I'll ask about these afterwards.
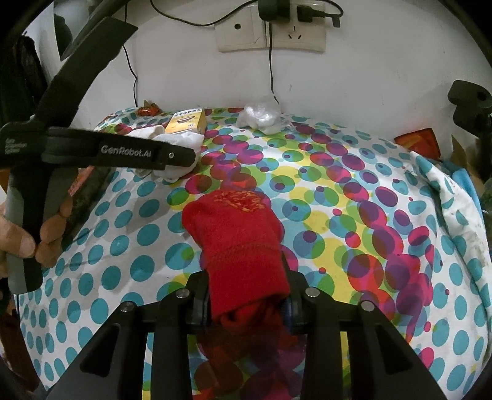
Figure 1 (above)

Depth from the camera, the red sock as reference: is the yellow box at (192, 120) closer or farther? farther
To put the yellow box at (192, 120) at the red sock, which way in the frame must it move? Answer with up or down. down
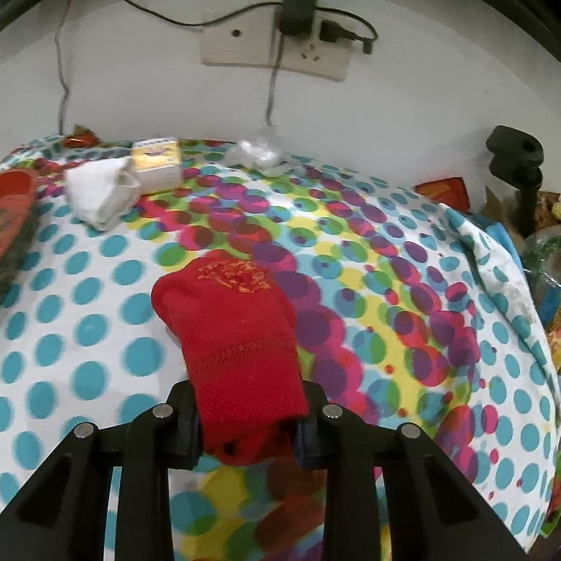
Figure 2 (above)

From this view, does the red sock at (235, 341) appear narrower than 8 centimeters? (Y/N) Y
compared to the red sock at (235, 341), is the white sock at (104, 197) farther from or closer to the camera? farther
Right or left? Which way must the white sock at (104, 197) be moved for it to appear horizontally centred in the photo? right
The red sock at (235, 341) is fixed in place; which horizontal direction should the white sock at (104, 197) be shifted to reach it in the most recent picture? right
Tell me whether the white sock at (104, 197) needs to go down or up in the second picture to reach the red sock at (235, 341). down
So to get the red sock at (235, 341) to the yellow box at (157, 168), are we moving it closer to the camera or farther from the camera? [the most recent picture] farther
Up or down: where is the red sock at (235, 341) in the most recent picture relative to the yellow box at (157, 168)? down
